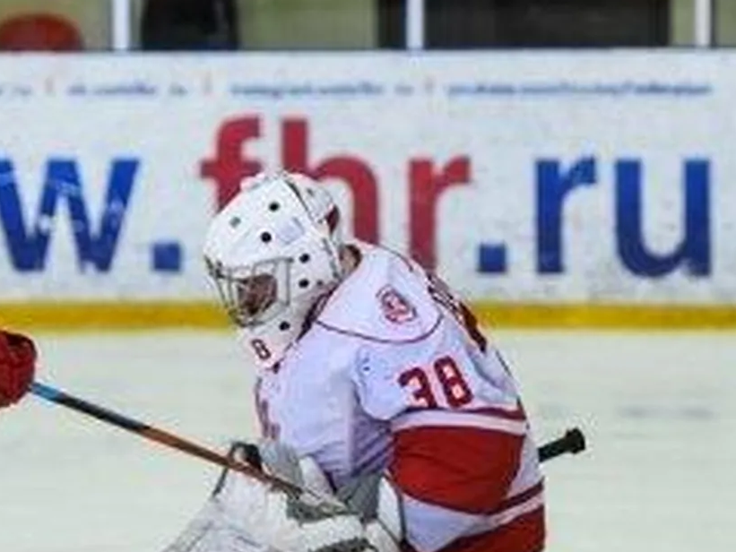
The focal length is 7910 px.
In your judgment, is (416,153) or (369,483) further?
(416,153)

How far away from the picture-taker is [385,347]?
8009 millimetres

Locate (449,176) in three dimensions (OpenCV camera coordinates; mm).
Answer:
(188, -229, 18286)

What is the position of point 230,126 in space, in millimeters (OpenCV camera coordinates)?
(-321, -349, 18498)

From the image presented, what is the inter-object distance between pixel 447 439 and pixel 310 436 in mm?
333

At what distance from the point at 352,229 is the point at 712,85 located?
0.90 metres

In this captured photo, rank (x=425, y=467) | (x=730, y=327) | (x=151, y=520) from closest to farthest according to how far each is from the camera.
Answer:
(x=425, y=467) < (x=151, y=520) < (x=730, y=327)

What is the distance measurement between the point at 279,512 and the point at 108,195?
1055cm

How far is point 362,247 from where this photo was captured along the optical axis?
8.29m

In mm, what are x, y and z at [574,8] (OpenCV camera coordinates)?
(501, -650, 19229)

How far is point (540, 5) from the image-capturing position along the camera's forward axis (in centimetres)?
1928

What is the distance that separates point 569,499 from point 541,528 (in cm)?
410

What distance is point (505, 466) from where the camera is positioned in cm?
801

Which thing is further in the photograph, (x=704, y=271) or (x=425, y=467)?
(x=704, y=271)

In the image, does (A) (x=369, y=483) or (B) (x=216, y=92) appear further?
(B) (x=216, y=92)

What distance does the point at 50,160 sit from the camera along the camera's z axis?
18.5 m

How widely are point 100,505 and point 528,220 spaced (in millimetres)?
5829

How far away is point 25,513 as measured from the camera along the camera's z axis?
12.3 m

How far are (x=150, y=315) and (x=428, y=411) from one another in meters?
10.2

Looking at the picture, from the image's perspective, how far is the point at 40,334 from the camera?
59.2 ft

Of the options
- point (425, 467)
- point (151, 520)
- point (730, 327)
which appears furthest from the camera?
point (730, 327)

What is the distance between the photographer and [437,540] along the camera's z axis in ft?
26.4

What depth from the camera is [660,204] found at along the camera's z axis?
18106mm
